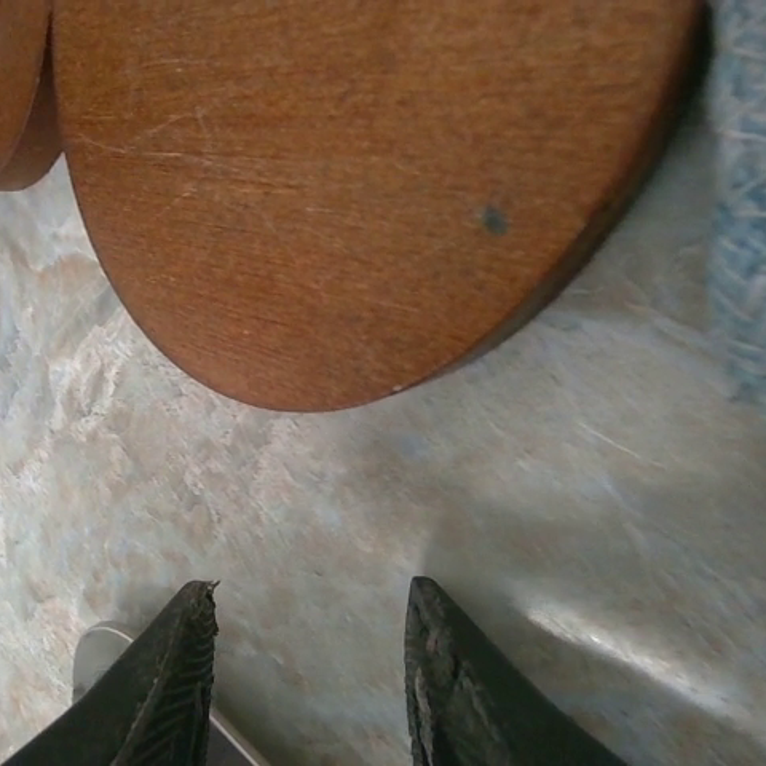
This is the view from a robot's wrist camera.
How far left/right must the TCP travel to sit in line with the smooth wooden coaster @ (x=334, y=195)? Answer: Around 0.3 cm right.
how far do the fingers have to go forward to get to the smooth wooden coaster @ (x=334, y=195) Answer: Roughly 1.3 cm.
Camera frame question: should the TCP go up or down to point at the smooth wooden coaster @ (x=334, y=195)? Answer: Needs to go up.
